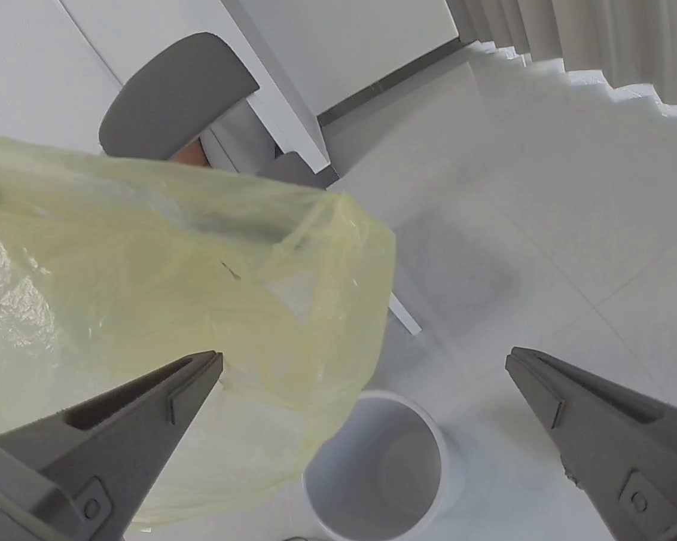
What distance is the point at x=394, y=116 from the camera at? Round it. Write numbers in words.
one hundred forty-nine centimetres
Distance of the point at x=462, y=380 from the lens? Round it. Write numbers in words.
sixty-four centimetres
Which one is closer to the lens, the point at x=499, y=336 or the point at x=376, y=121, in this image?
the point at x=499, y=336
